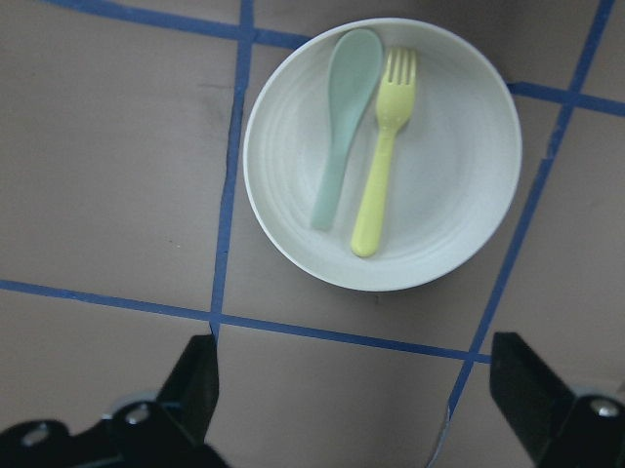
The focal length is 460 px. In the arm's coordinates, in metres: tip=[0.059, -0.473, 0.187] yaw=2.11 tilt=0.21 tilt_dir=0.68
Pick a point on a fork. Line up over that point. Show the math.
Fork: at (397, 82)
Spot straight below the gripper: (331, 173)
Offset right in the image ~ 0.046 m
Offset up in the image ~ 0.067 m
Image right, in the arm's axes = (cos(yaw), sin(yaw)) = (cos(2.11), sin(2.11)) = (-0.513, 0.858)
Image up, in the arm's axes = (-sin(yaw), cos(yaw)) = (-0.858, -0.513)
Move = offset right * image right + offset up * image up = 0.046 * (-0.513, 0.858) + 0.067 * (-0.858, -0.513) = (-0.081, 0.005) m
Target = tip + move = (0.059, -0.473) + (-0.081, 0.005) = (-0.022, -0.468) m
Length of the move = sqrt((-0.081)**2 + 0.005**2) = 0.081 m
Lined up already (within 0.02 m)? 0.081 >= 0.02, so no
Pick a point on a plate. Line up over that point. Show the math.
Plate: at (456, 160)
Spot straight below the gripper: (331, 173)
Offset right in the image ~ 0.096 m
Offset up in the image ~ 0.007 m
Image right, in the arm's axes = (cos(yaw), sin(yaw)) = (cos(2.11), sin(2.11)) = (-0.513, 0.858)
Image up, in the arm's axes = (-sin(yaw), cos(yaw)) = (-0.858, -0.513)
Move = offset right * image right + offset up * image up = 0.096 * (-0.513, 0.858) + 0.007 * (-0.858, -0.513) = (-0.055, 0.079) m
Target = tip + move = (0.059, -0.473) + (-0.055, 0.079) = (0.004, -0.394) m
Length of the move = sqrt((-0.055)**2 + 0.079**2) = 0.096 m
Lined up already (within 0.02 m)? 0.096 >= 0.02, so no
